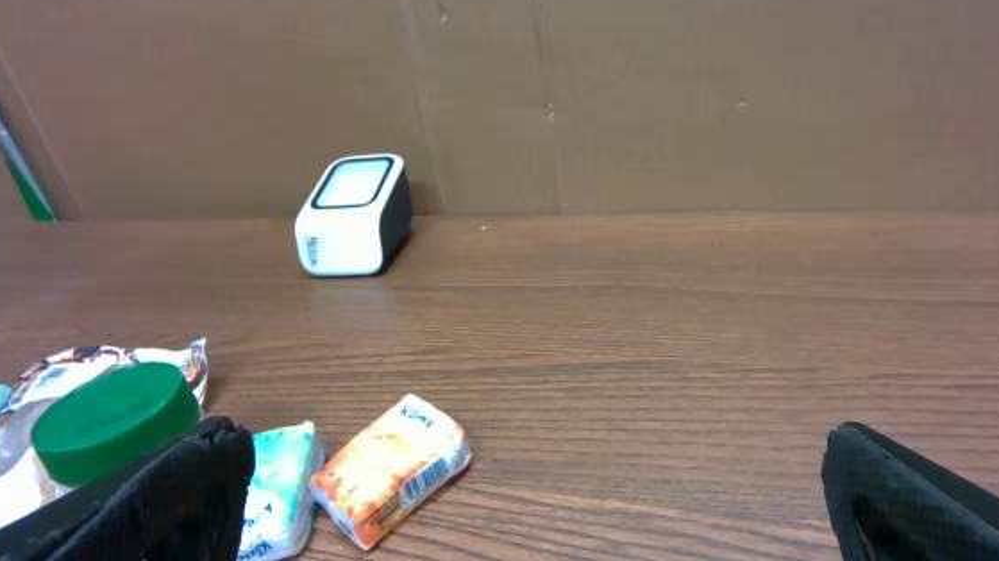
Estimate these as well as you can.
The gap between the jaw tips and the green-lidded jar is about 28.5 cm.
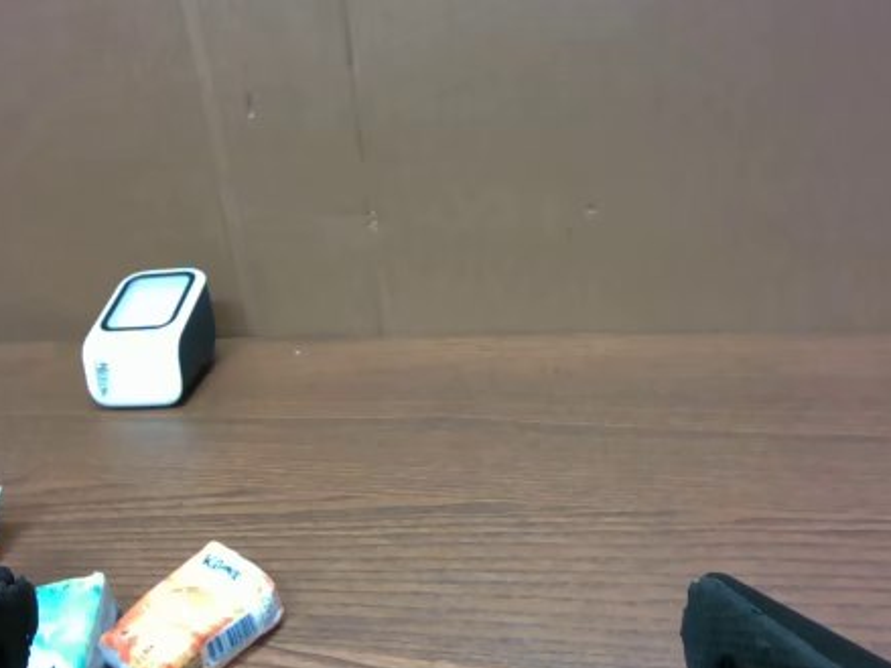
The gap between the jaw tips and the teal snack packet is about 28.3 cm.
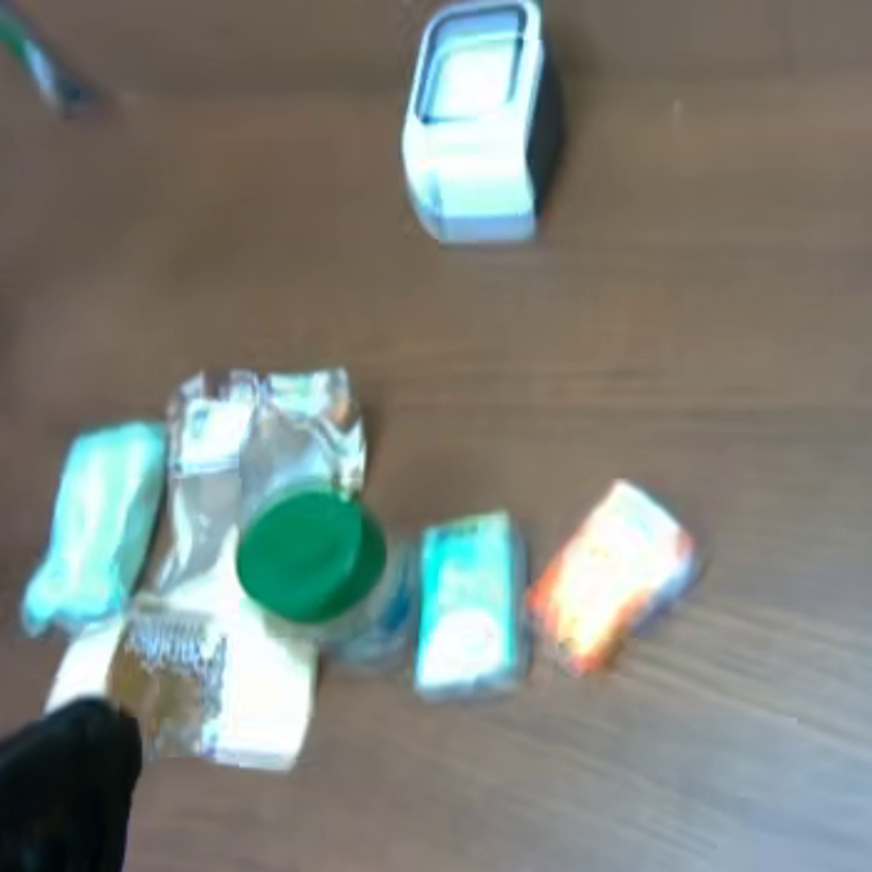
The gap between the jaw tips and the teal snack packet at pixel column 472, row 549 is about 30.7 cm.
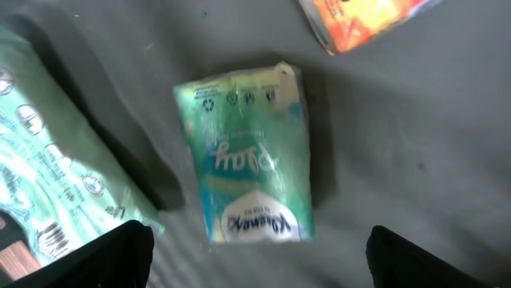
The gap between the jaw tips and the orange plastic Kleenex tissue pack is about 8.2 cm.
